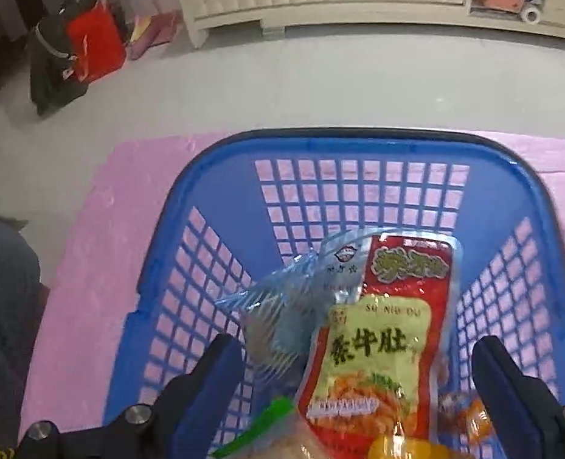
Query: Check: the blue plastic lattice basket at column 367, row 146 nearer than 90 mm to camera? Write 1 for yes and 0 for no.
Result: 0
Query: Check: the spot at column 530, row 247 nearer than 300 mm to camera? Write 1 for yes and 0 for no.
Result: 1
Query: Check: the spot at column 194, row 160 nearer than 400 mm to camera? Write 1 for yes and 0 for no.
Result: 1
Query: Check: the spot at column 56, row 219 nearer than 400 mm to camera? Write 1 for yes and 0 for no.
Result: 0
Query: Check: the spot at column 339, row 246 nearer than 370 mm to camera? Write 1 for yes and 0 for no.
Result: 1
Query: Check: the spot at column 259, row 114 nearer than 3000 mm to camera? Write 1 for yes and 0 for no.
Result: 1
